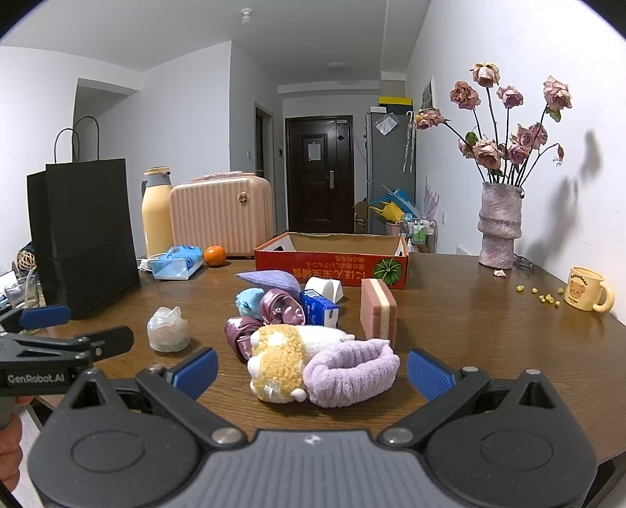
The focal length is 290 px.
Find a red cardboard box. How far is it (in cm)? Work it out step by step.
Location: (333, 266)
Endpoints: (254, 253), (408, 263)
Span in the image = √((408 − 254)² + (263 − 253)²) = 154 px
Actual span ≈ 32.9 cm
Distance = focal length × actual span ÷ span in the image = 290 × 32.9 ÷ 154 = 62.0 cm
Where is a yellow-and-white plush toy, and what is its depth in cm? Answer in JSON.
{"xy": [282, 352], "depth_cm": 29.3}
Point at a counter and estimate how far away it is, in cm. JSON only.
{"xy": [470, 332], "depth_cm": 40.4}
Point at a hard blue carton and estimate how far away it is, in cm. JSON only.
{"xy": [319, 309], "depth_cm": 39.0}
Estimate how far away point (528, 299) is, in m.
0.506
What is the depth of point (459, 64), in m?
1.211
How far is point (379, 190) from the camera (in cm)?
314.2
